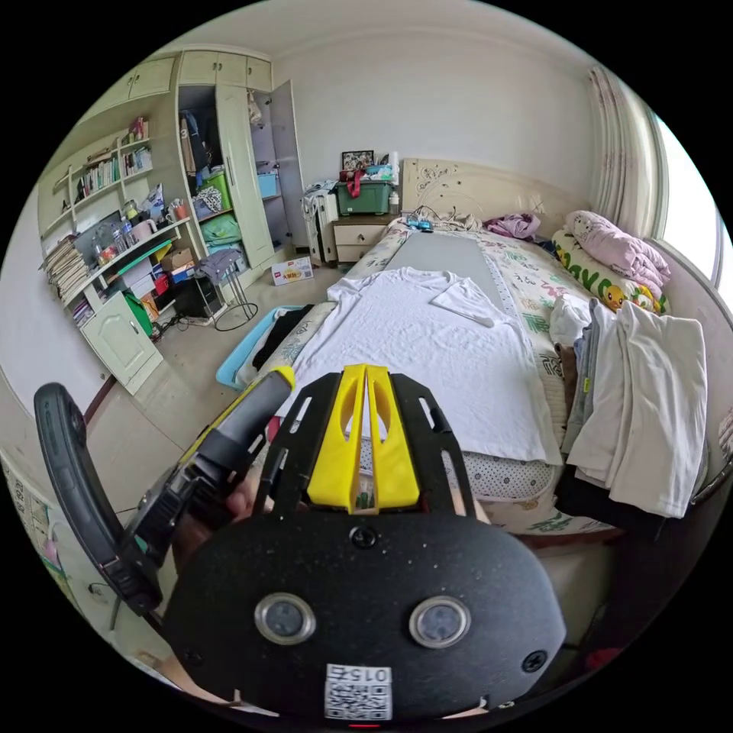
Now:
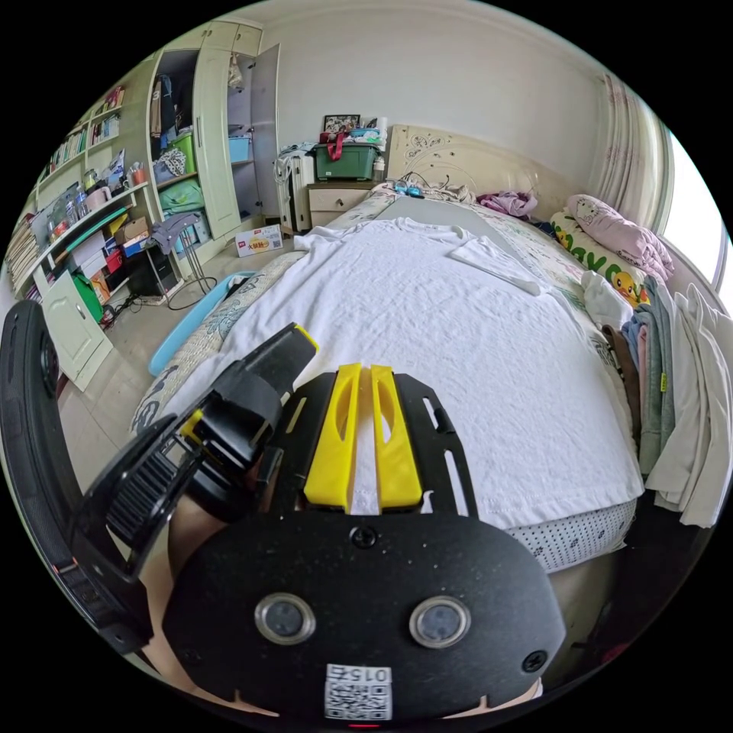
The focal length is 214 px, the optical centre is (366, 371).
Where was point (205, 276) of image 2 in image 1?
[247, 302]
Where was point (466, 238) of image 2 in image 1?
[452, 282]
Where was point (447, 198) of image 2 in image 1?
[455, 228]
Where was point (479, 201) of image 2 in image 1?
[485, 227]
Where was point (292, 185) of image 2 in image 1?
[318, 221]
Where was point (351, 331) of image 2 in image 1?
[360, 360]
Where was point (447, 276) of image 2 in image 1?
[423, 320]
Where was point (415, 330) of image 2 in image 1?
[393, 359]
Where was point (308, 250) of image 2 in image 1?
[338, 302]
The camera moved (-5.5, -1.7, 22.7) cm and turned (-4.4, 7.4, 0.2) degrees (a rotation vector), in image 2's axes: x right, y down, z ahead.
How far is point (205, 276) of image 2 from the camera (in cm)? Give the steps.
In image 1: (247, 302)
Lens distortion: too large to triangulate
Depth ≈ 131.5 cm
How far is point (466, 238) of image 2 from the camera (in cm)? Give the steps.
In image 1: (452, 282)
Lens distortion: too large to triangulate
Depth ≈ 49.6 cm
